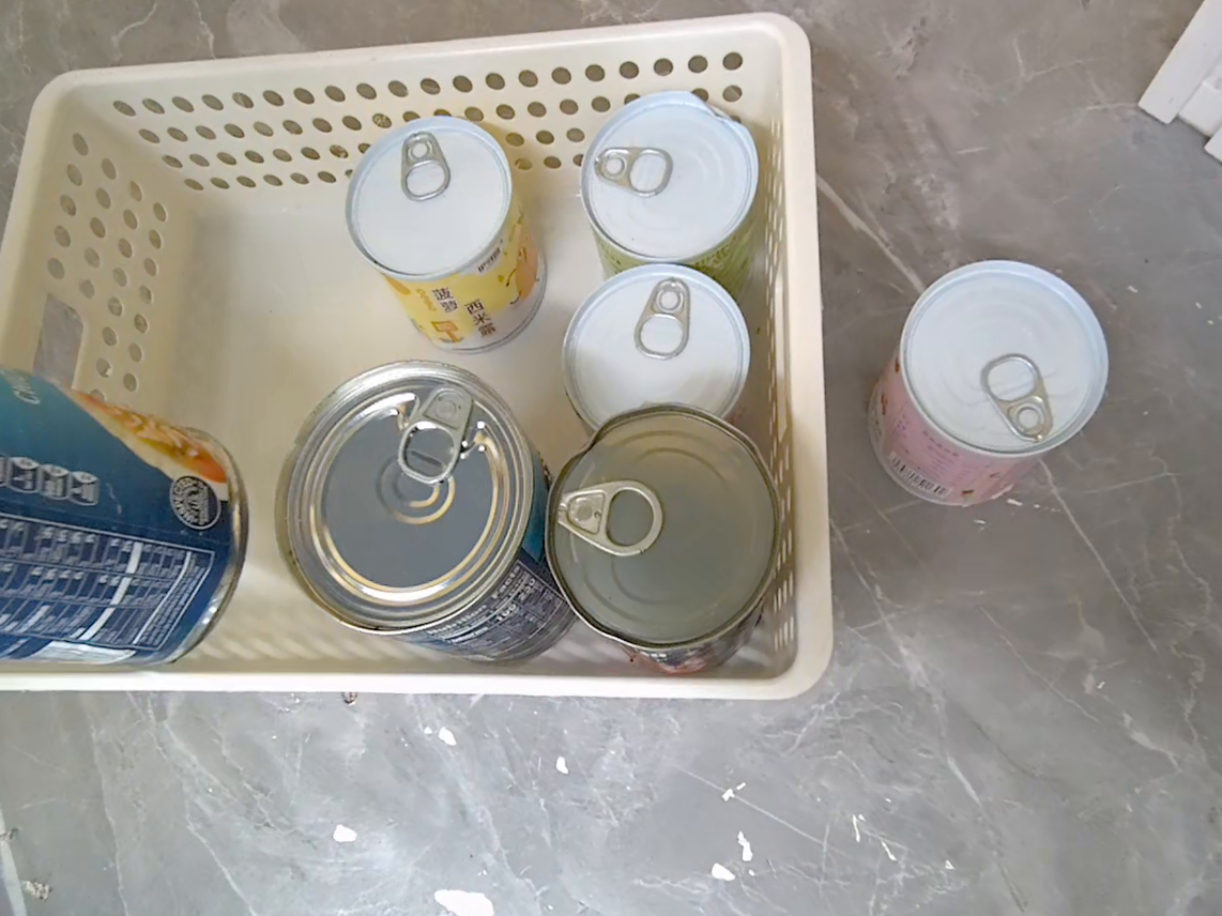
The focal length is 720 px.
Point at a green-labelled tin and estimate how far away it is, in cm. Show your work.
Location: (671, 183)
Edges: (584, 173), (758, 180)
Size in pixels = sqrt((758 - 584)**2 + (180 - 173)**2) = 174 px
Real size ~ 7.4 cm
Depth = focal length * real size / size in pixels = 720 * 7.4 / 174 = 30.6 cm
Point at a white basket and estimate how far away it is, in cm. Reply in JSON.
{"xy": [364, 673], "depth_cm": 25.8}
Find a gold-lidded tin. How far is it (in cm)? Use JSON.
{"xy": [662, 522], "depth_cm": 22.7}
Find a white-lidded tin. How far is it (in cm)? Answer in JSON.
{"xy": [657, 344], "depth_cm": 29.1}
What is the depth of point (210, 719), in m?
0.341
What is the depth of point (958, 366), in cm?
27.6
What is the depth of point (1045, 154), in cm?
35.8
